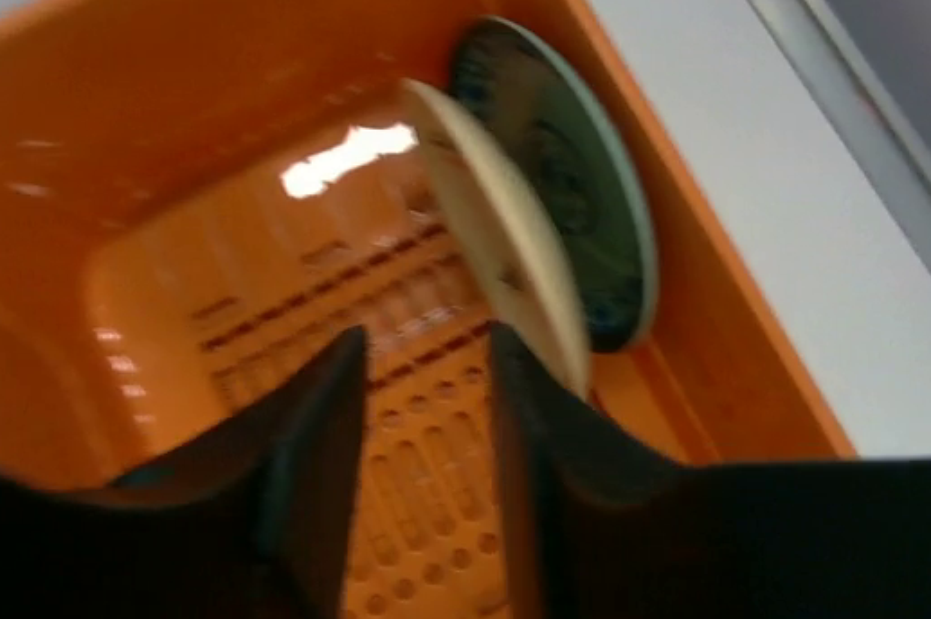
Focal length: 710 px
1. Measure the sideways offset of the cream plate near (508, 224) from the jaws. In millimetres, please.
Right 23 millimetres.
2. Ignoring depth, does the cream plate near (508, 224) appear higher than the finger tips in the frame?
Yes.
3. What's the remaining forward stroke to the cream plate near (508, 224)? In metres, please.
0.07 metres.
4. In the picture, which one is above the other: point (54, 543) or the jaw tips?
The jaw tips.
